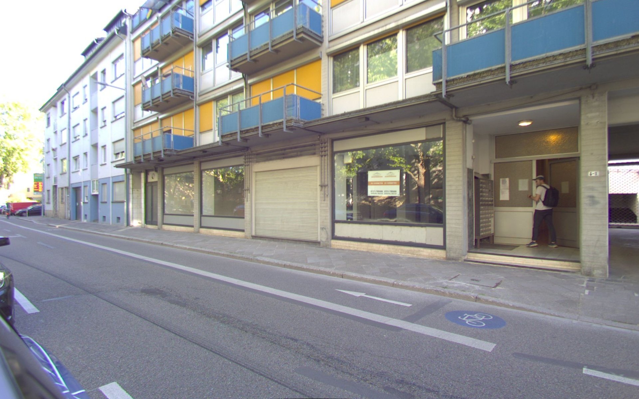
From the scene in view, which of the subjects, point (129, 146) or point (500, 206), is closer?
point (500, 206)

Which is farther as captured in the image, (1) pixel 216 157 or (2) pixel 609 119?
(1) pixel 216 157

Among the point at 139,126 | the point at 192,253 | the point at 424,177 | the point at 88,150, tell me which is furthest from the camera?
the point at 88,150

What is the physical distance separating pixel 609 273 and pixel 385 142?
17.8ft

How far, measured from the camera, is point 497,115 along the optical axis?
25.1 ft

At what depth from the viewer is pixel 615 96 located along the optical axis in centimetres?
641

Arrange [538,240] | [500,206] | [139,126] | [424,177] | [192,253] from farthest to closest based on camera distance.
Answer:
1. [139,126]
2. [424,177]
3. [192,253]
4. [500,206]
5. [538,240]

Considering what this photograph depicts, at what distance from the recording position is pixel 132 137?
2114 centimetres

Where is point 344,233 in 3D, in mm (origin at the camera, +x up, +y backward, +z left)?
(-1036, -10149, -933)

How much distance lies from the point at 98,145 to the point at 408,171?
23777 millimetres

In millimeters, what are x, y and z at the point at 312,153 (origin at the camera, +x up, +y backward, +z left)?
(1431, -10982, 64)

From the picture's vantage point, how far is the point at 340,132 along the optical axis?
10.1 meters

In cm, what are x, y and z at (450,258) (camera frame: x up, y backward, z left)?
(-139, -793, -324)

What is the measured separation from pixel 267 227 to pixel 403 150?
18.6 feet

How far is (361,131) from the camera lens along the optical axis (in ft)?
31.5

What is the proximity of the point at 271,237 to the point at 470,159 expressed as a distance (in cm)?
720

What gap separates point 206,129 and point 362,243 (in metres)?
9.62

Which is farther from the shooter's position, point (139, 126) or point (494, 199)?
point (139, 126)

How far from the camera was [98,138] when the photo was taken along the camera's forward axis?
1009 inches

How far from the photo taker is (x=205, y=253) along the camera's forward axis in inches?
425

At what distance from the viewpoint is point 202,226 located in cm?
1555

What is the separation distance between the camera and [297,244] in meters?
11.4

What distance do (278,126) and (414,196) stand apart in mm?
7679
